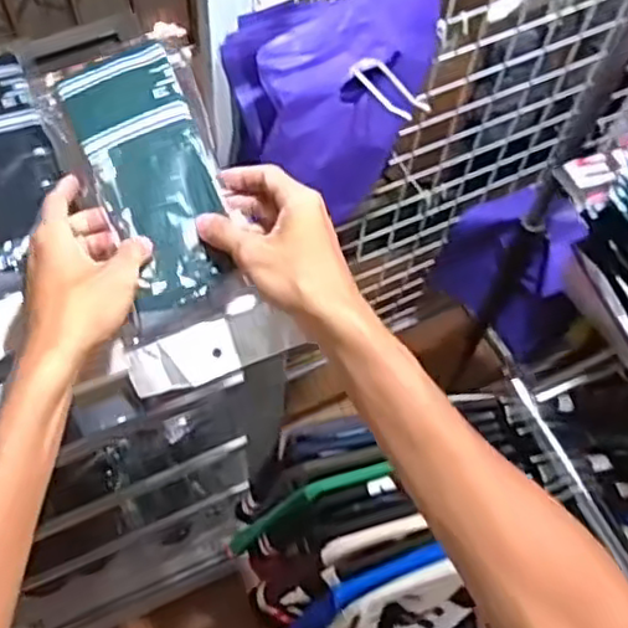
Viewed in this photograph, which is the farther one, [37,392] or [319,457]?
[319,457]

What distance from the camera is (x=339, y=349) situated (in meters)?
0.504

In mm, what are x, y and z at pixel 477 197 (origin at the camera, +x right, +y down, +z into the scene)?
(218, -159, 1085)

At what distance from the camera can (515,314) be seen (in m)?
1.207

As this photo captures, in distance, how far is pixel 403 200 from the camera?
103.3 centimetres

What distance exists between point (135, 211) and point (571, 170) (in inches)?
13.60

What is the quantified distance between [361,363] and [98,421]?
28.42 inches

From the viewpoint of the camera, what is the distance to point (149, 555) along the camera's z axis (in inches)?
52.33

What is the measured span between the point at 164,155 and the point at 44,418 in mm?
223

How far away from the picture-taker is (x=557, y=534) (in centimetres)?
45.7

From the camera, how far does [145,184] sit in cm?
56.3

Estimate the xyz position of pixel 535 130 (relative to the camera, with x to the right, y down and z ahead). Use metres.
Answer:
(0.279, -0.235, 1.022)

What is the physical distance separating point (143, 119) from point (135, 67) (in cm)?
5.7

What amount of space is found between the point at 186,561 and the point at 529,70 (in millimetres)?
957

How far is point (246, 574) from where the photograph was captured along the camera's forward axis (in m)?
1.456

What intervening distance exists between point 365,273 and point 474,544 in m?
0.682

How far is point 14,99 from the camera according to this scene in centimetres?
64.9

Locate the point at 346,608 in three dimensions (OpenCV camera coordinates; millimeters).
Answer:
(31, 309, 848)

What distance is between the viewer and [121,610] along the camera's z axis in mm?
1429
